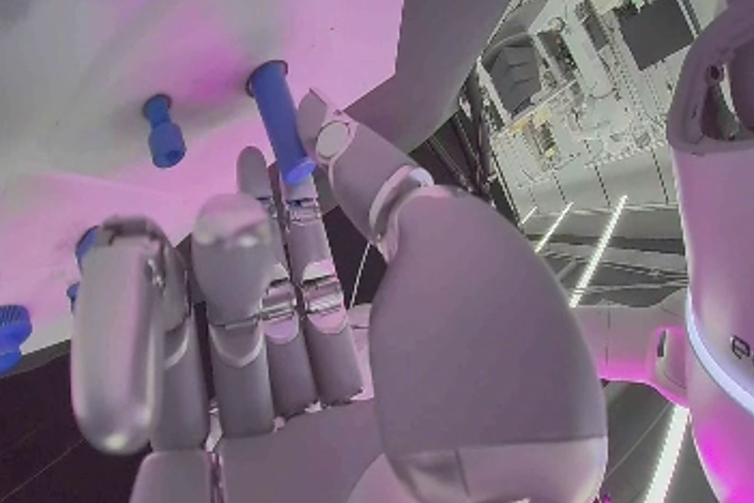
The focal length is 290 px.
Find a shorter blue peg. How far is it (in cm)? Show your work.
Position in the image: (162, 127)
Opposite edges: (154, 95), (172, 166)
Size in pixels = sqrt((172 - 154)**2 + (166 - 95)**2) = 73 px
True size ~ 2.4 cm
Depth = focal length * true size / size in pixels = 290 * 2.4 / 73 = 9.5 cm
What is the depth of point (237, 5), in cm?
8.5
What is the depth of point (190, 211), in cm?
19.3
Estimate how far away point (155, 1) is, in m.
0.061
